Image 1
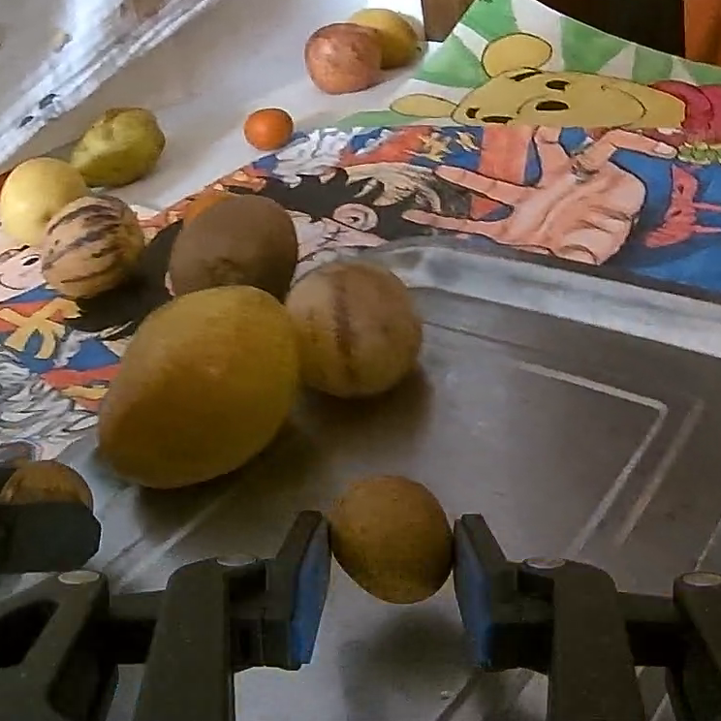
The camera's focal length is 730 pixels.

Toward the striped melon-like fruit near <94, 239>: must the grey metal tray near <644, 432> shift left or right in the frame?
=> left
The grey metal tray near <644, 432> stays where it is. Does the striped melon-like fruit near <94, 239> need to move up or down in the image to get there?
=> down
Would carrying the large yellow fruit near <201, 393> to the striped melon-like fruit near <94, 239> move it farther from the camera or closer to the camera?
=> farther
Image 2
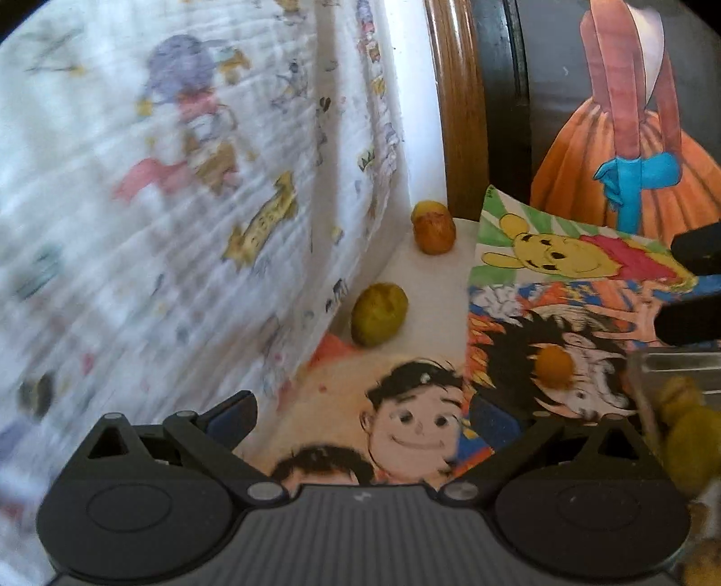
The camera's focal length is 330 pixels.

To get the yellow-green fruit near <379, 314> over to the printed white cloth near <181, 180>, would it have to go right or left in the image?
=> left
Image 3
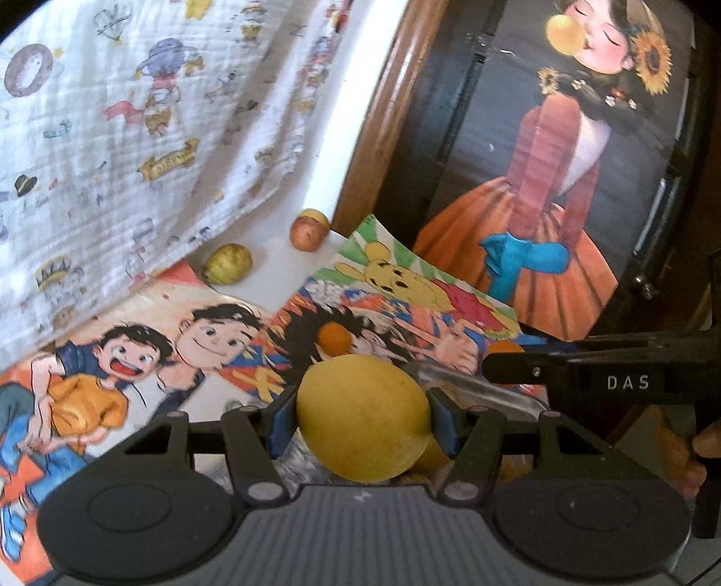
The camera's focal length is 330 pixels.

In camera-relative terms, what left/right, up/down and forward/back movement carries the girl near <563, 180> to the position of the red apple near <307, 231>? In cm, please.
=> 61.2 cm left, 20.2 cm down and 13.9 cm back
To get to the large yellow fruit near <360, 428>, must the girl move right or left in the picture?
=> left
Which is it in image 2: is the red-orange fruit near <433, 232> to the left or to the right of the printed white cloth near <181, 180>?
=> right
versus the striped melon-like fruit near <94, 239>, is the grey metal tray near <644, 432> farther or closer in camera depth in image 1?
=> closer
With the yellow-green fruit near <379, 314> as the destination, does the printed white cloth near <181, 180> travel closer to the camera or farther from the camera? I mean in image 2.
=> farther
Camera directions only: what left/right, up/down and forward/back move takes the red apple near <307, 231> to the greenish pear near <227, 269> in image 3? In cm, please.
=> 6.9 cm left, 8.7 cm down and 17.7 cm back
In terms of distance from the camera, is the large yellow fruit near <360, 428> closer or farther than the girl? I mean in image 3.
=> closer
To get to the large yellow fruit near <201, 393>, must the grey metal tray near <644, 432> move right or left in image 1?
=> left
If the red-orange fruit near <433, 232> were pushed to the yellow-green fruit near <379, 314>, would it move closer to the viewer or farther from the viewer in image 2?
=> closer
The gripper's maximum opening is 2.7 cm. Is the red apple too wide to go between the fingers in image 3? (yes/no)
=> yes
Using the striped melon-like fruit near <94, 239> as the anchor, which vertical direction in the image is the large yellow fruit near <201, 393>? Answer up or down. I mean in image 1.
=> down
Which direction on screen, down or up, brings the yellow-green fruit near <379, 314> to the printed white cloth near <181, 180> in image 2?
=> up
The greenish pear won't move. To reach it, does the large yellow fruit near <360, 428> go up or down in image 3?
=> up
